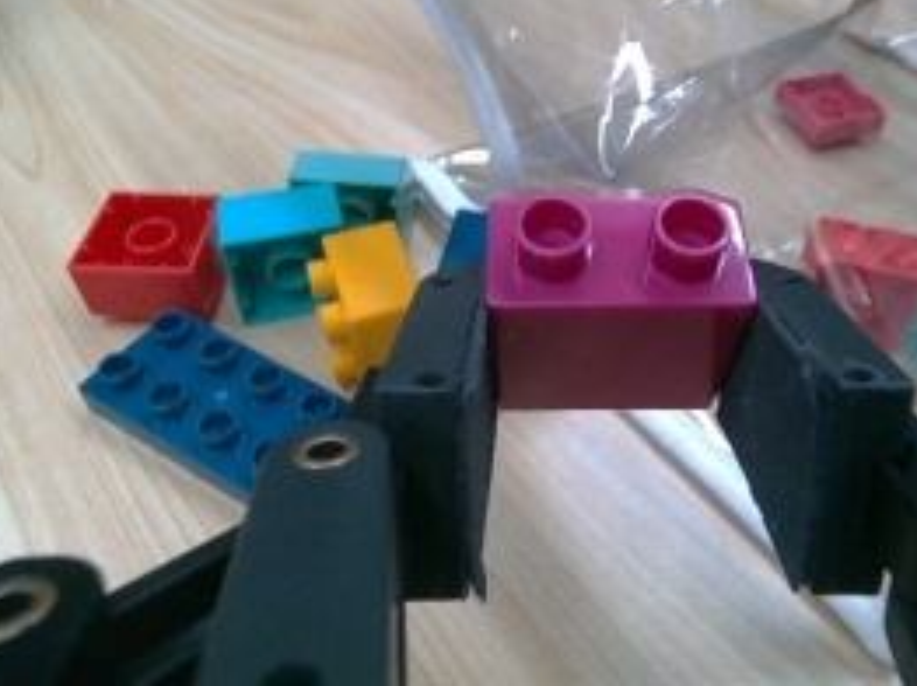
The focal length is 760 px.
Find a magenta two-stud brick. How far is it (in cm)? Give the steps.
Position in the image: (614, 306)
Edge pixels: (488, 301), (754, 301)
Size in the image = 754 - 488 = 266 px
Real size: about 3.1 cm
Distance from the camera = focal length * real size / size in the image = 760 * 3.1 / 266 = 8.9 cm
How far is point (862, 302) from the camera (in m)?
0.213
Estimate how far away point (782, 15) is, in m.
0.375
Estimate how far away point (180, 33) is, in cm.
32.5
